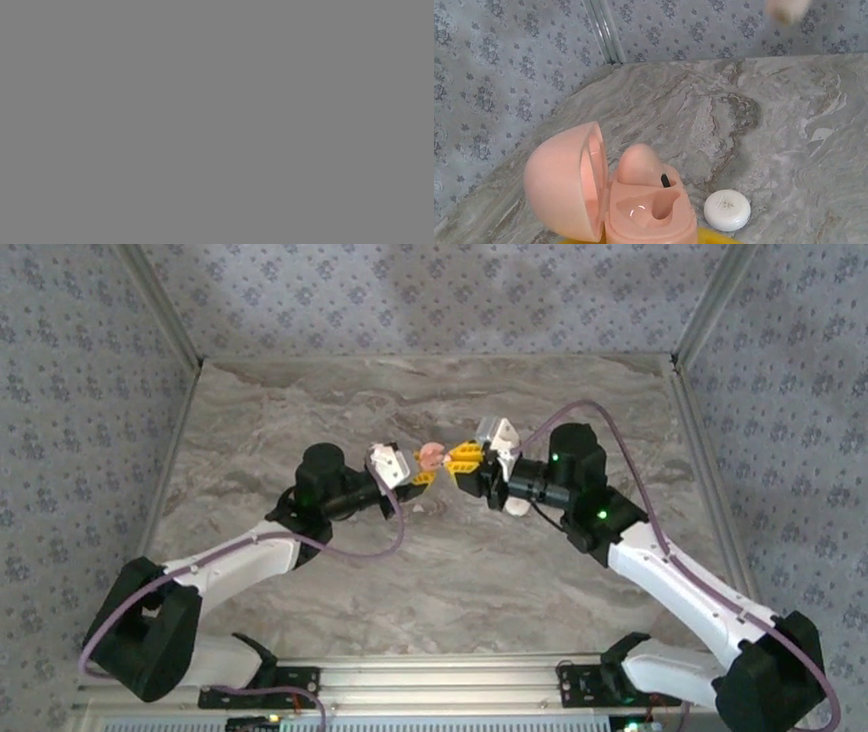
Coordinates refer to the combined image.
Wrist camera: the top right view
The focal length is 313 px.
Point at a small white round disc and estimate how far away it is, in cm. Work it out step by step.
Location: (726, 210)
Edge pixels: (704, 210), (750, 210)
Apparent span = 750 − 704 = 46 px
True span ≈ 4.9 cm
Depth = focal length × true span / apparent span = 313 × 4.9 / 46 = 33.3 cm
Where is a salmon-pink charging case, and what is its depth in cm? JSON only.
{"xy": [651, 236], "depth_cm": 5.9}
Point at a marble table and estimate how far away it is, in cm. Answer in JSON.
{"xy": [834, 145], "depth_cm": 38.5}
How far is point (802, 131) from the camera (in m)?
0.421
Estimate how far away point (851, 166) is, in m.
0.355
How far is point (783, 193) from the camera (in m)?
0.351
